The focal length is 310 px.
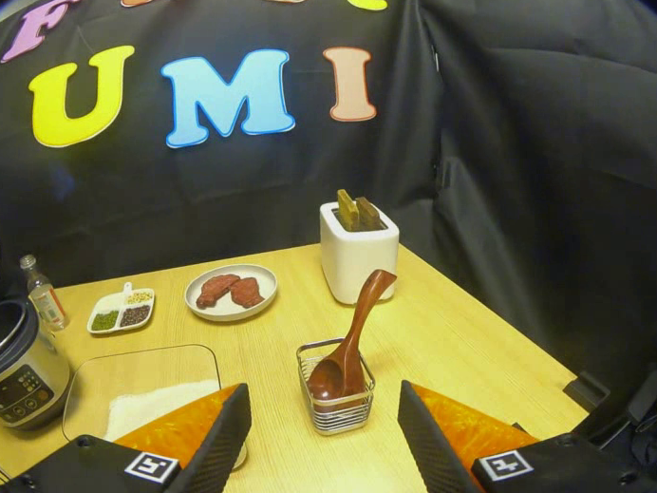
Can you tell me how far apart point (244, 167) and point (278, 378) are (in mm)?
623

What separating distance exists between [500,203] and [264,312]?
0.774 metres

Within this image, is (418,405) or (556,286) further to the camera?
(556,286)

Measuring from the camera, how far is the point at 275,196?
2.786 ft

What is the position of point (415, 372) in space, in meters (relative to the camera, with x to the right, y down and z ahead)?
(0.134, 0.216, 0.413)

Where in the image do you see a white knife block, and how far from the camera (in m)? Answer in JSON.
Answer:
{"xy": [361, 254], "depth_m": 0.530}

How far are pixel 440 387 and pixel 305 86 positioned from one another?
2.907ft

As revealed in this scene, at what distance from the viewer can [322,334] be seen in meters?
0.506

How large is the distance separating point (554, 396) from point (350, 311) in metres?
0.419

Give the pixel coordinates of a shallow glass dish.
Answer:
[141,362]

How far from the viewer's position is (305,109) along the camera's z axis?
0.797 meters

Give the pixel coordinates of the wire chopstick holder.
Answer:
(336,408)

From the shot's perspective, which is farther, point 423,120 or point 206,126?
point 423,120

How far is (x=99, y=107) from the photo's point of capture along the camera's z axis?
55.0 centimetres

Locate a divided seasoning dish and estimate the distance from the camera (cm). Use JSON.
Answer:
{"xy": [123, 311], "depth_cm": 54.2}

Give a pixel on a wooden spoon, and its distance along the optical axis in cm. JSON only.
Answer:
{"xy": [351, 343], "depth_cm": 33.8}

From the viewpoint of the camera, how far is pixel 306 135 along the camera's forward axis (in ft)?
2.711

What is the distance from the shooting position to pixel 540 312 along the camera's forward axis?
755 millimetres

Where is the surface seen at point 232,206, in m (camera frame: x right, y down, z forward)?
(-0.266, -0.128, 0.809)

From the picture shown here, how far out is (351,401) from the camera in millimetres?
289

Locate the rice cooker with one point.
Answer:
(9,371)

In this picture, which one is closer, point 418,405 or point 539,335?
point 418,405

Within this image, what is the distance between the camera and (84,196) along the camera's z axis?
2.029ft
